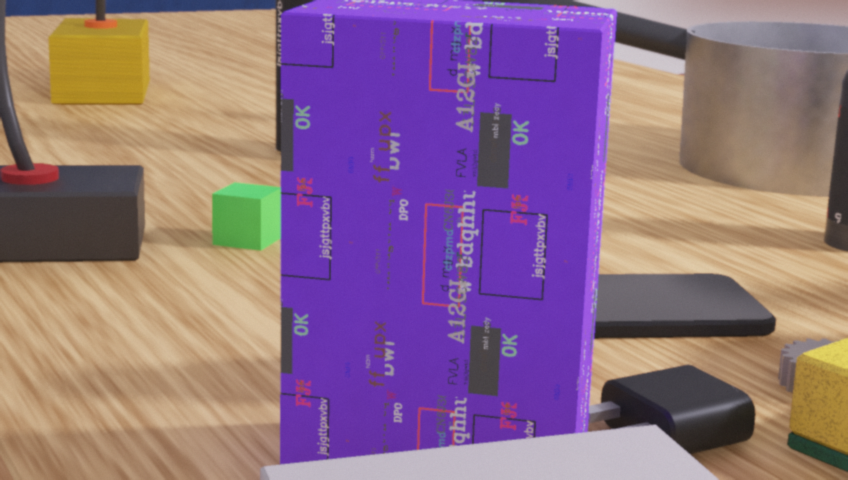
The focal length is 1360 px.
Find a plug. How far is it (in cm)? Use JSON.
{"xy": [678, 407], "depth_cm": 49.2}
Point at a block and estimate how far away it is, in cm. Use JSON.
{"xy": [246, 216], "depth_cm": 73.2}
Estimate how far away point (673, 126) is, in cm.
111.4
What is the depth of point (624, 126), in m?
1.108
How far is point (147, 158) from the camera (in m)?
0.941
